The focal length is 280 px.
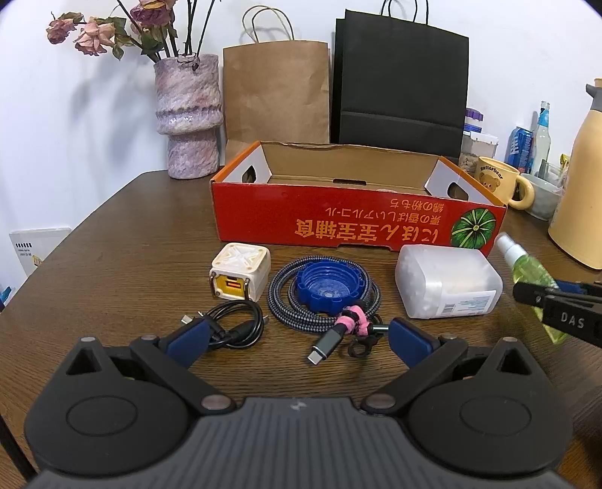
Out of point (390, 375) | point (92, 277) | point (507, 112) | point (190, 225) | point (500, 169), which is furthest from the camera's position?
point (507, 112)

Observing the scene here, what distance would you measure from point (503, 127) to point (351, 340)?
2.406 feet

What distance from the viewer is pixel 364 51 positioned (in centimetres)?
39.0

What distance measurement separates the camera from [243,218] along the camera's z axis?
0.29 meters

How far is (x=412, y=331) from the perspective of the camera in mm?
114

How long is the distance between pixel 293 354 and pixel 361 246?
0.16 m

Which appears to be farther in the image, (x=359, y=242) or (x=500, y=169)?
(x=500, y=169)

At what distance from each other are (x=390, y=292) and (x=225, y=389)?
163 millimetres

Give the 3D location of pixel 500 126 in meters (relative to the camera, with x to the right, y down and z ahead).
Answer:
(0.531, -0.330, 0.548)

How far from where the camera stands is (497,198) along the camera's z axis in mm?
270

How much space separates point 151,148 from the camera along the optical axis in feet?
1.87

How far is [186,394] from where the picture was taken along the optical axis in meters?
0.06

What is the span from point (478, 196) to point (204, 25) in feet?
1.98

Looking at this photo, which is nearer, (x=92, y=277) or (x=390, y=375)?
(x=390, y=375)

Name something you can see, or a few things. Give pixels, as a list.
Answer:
- cables (233,325)

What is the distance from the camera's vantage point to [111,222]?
359 millimetres

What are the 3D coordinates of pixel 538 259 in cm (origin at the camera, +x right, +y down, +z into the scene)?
(34.3, 1.2, 29.3)

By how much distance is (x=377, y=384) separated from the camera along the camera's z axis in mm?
164
